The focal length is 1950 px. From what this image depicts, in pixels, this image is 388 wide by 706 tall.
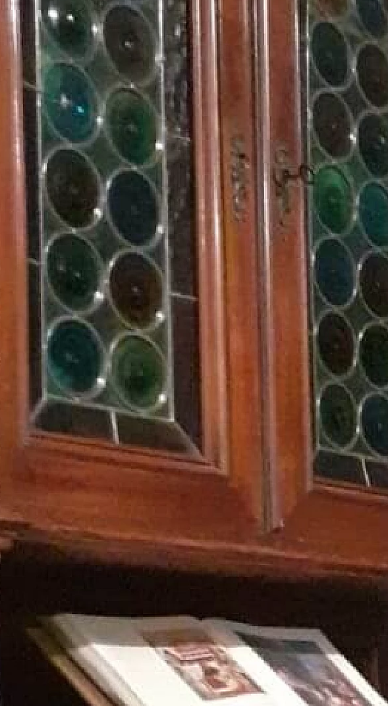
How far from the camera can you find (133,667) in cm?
165

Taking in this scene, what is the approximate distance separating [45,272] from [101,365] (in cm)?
10

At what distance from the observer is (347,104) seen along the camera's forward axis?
75.9 inches

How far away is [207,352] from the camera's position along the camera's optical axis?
5.51 feet

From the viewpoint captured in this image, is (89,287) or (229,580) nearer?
(89,287)

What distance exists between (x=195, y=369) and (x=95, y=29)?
0.30m

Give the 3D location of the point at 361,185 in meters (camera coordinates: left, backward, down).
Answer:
(-0.17, -1.94, -0.17)

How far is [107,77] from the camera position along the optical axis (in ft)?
5.36

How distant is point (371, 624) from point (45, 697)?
0.54 metres

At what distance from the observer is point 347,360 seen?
1887 millimetres

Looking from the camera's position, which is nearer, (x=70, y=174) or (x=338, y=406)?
(x=70, y=174)

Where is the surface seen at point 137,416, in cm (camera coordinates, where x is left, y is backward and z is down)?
(5, -161, 5)

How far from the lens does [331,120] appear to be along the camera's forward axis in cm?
190

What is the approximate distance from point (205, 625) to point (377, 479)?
0.23 meters

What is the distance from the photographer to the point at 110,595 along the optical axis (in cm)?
187

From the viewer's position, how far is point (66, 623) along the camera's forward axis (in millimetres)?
1664

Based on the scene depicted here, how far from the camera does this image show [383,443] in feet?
6.31

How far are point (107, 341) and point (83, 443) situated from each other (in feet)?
0.36

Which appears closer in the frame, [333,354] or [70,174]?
[70,174]

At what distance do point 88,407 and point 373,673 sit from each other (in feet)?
2.63

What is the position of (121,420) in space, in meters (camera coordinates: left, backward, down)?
(0.06, -1.59, 0.06)
